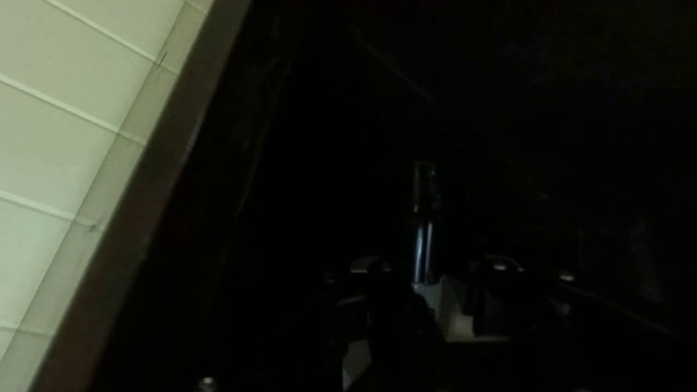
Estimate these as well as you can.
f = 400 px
(1) Depth ordering question: the spot at column 68, row 167 in front of the spot at column 423, row 273 relative to the camera? Yes or no?
Solution: no
(2) distance camera the spot at column 585, row 89
Answer in a sentence.
Solution: That's 7.4 in.
(3) In this photo, does the spot at column 611, row 72 lie less than 3 in from the point the shot was taken from? Yes or no?
Solution: no
